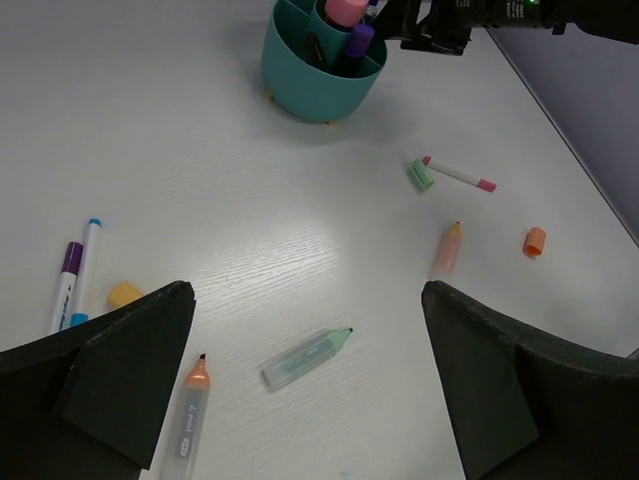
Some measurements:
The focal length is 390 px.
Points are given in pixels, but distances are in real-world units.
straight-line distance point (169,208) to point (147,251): 5 centimetres.
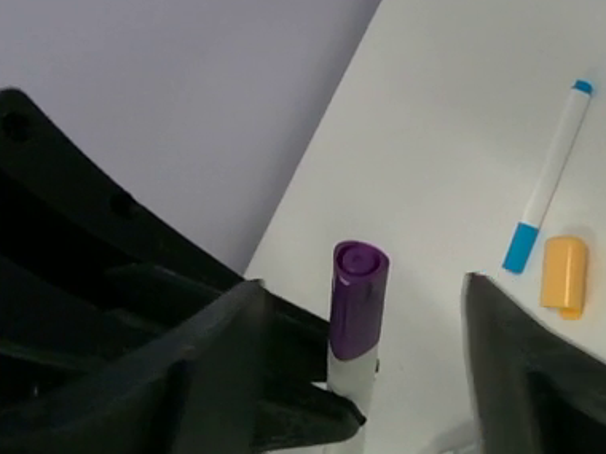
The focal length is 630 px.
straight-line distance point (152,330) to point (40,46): 44 centimetres.
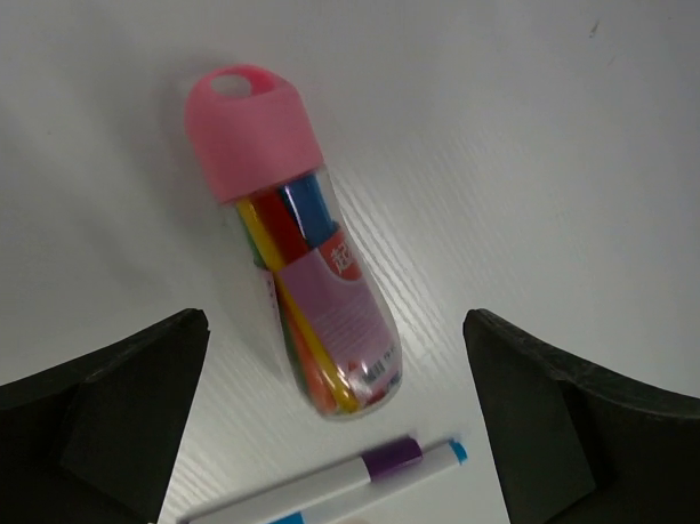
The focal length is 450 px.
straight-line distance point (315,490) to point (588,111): 23 centimetres.
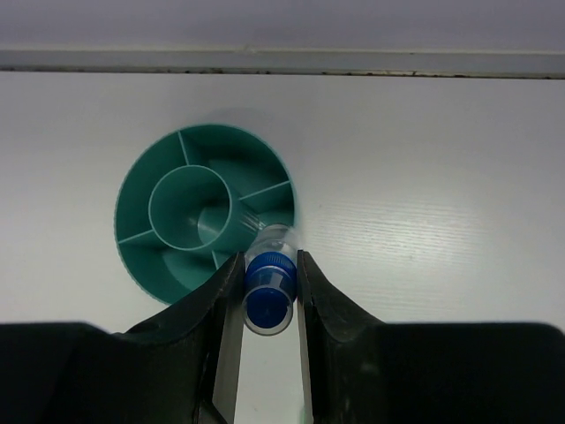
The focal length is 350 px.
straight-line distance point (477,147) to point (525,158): 5 centimetres.
